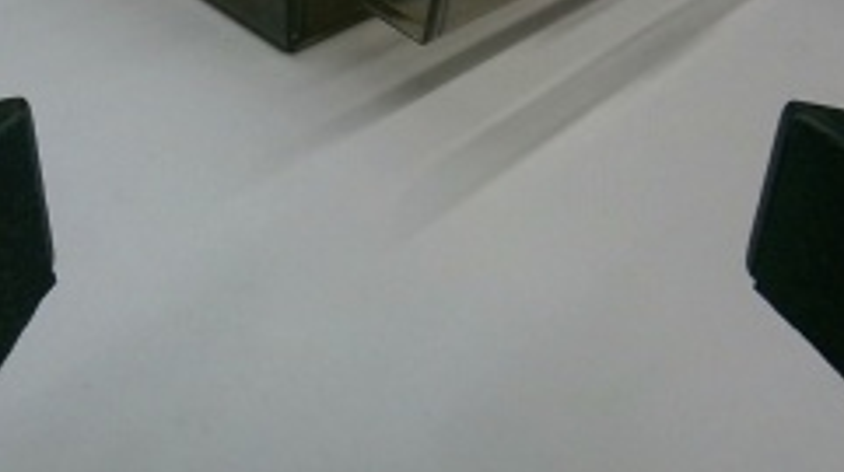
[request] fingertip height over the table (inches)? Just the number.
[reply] 3.2
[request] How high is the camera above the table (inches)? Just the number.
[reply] 6.1
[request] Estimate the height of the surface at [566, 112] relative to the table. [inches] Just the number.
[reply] 0.0
